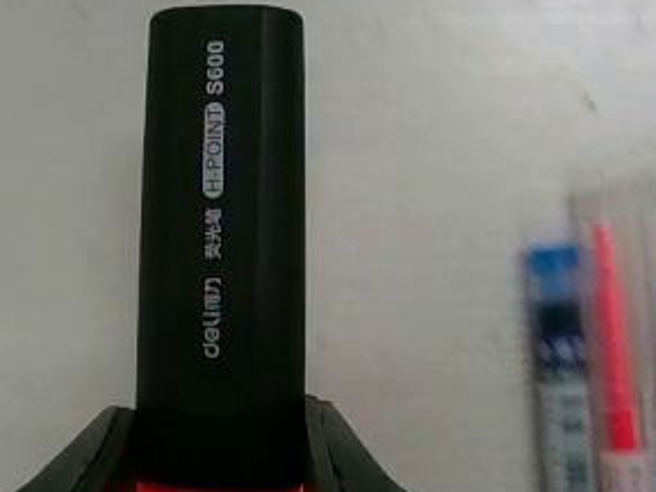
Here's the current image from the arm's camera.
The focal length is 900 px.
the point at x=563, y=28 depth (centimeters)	19
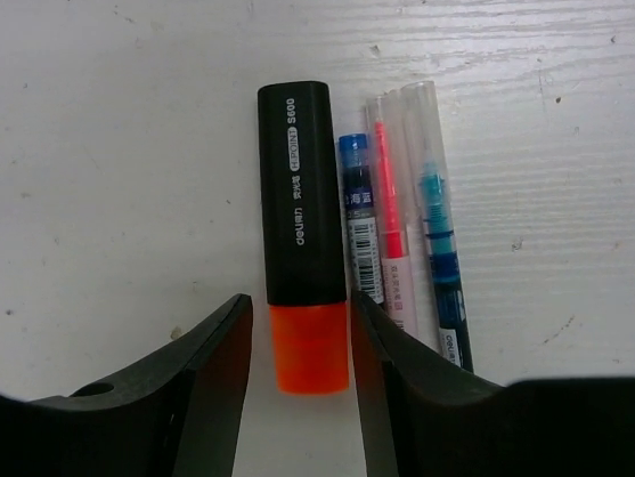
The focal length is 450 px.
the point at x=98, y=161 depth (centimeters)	16
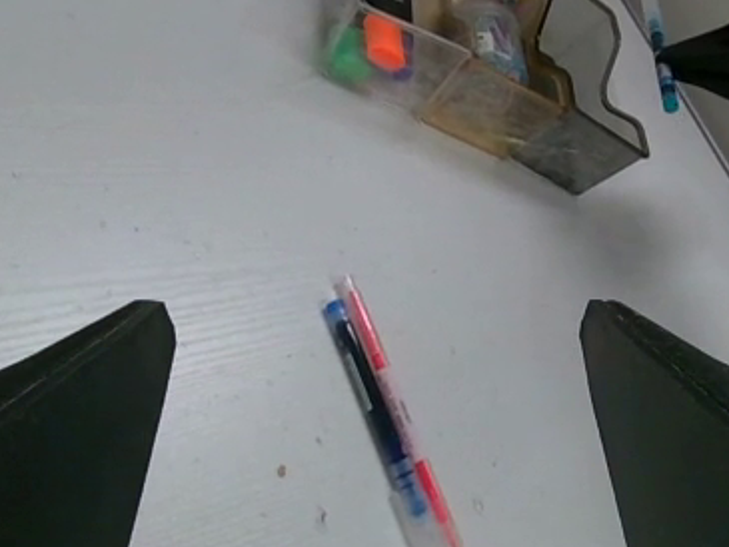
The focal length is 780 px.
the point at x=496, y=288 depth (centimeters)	48
